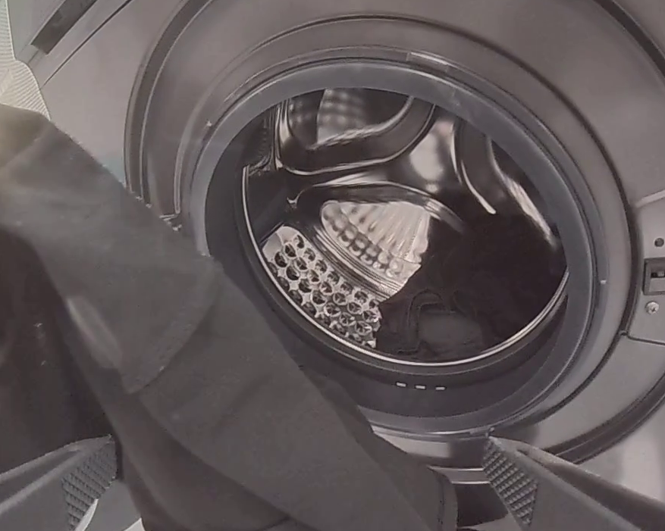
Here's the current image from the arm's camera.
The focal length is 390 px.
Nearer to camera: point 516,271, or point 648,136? point 648,136
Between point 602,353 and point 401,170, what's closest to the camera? point 602,353
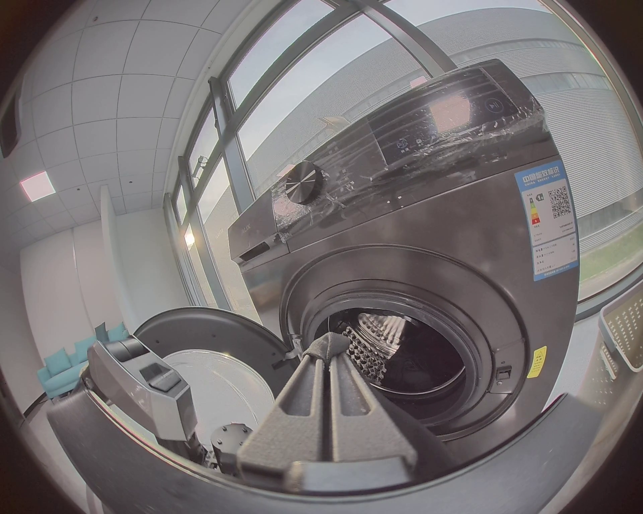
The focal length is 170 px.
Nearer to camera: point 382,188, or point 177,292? point 382,188
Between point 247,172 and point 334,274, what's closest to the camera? point 334,274
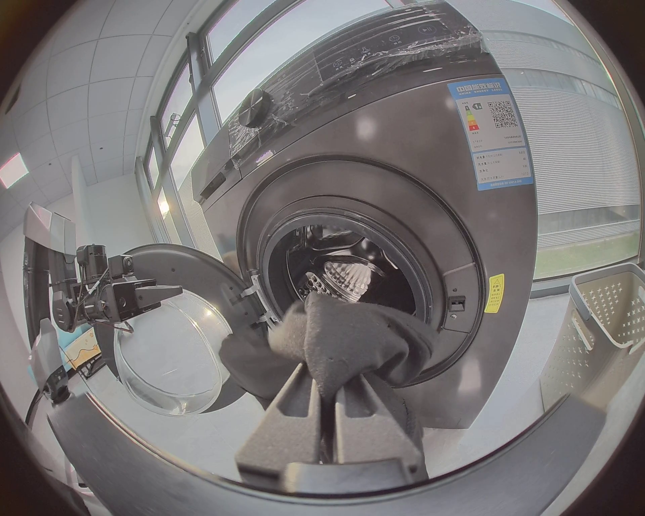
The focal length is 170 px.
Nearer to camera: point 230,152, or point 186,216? point 230,152
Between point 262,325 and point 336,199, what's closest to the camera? point 336,199
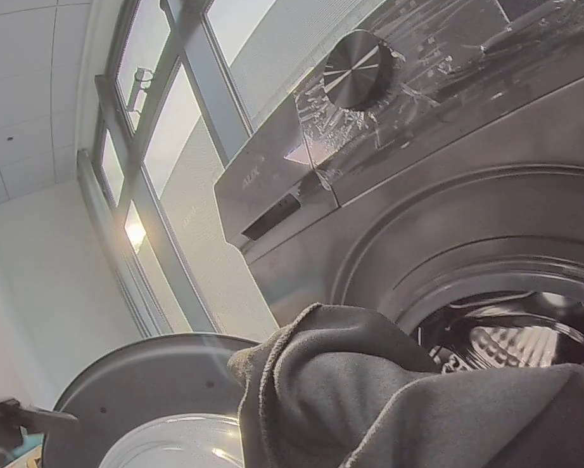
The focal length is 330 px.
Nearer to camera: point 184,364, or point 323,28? point 184,364
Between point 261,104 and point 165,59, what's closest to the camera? point 261,104
